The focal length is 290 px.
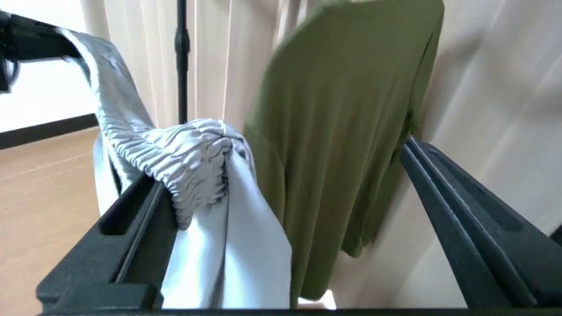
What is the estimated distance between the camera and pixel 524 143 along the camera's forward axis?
49.6 cm

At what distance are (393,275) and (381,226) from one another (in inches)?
6.72

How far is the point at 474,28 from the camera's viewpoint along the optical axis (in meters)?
0.473

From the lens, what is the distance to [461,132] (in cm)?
54.8

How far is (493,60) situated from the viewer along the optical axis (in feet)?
1.558

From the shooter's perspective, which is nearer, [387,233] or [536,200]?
[536,200]

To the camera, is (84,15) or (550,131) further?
(84,15)

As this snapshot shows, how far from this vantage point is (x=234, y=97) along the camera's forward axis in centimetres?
76.0

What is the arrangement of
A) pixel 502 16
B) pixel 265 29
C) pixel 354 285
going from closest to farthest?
pixel 502 16 < pixel 265 29 < pixel 354 285

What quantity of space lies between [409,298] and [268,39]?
802mm

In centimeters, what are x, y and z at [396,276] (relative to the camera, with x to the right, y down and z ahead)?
(33.1, 33.4, 80.0)

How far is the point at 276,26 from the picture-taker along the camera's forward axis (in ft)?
2.202

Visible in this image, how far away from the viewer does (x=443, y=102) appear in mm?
543

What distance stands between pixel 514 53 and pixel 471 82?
0.230 ft

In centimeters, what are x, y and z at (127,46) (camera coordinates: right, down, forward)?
(-51.0, -37.4, 94.6)

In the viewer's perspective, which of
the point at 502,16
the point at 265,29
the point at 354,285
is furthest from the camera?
the point at 354,285

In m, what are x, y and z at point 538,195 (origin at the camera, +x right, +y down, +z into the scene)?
(0.477, 0.069, 0.516)

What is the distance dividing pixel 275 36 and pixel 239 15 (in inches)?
3.94

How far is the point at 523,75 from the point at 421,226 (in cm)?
38.0

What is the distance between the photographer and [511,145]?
509 mm

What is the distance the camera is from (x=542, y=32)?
0.426m

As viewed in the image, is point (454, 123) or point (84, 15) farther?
point (84, 15)

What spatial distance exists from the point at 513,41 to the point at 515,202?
11.78 inches
